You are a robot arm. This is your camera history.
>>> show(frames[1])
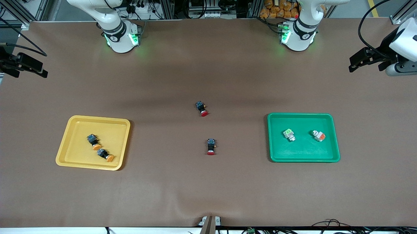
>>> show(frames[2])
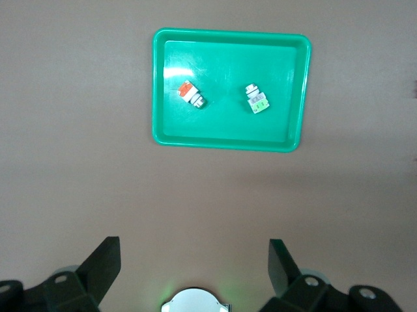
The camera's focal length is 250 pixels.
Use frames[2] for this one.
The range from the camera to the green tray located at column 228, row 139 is 59.8 cm.
